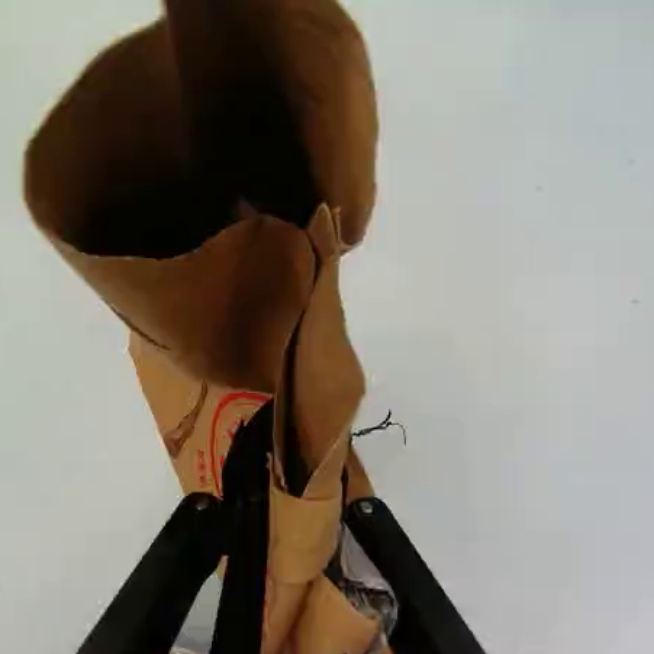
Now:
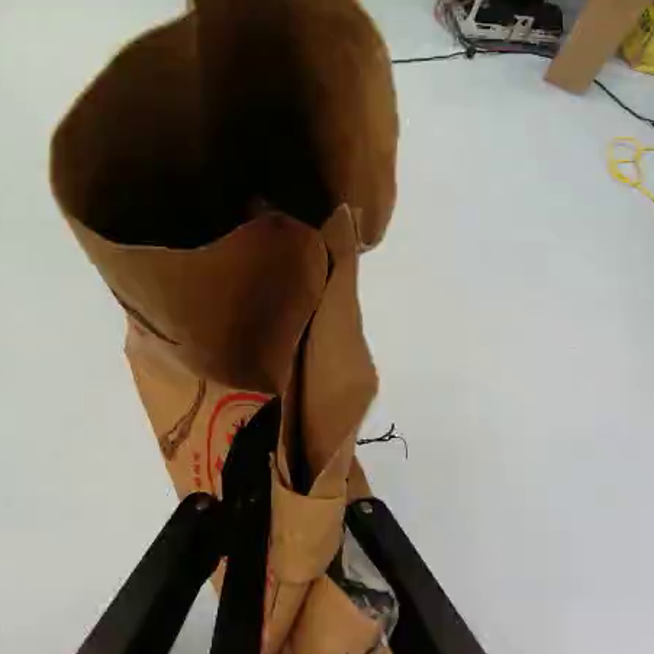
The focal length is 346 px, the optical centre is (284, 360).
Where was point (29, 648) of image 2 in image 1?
[30, 605]
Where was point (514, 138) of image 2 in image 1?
[586, 37]
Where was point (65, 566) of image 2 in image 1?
[62, 525]
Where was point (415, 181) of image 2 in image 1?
[463, 88]
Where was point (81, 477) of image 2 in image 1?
[75, 434]
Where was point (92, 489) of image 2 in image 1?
[86, 446]
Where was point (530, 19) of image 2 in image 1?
out of view
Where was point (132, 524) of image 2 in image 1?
[130, 484]
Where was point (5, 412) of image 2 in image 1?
out of view
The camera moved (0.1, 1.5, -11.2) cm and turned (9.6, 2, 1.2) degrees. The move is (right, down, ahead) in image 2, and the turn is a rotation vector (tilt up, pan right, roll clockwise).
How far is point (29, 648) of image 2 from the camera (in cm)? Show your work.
Same point in image 1: (30, 605)
Lens distortion: too large to triangulate
Depth ≈ 66.1 cm
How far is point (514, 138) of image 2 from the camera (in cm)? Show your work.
Same point in image 1: (586, 37)
Lens distortion: too large to triangulate
Depth ≈ 135.5 cm
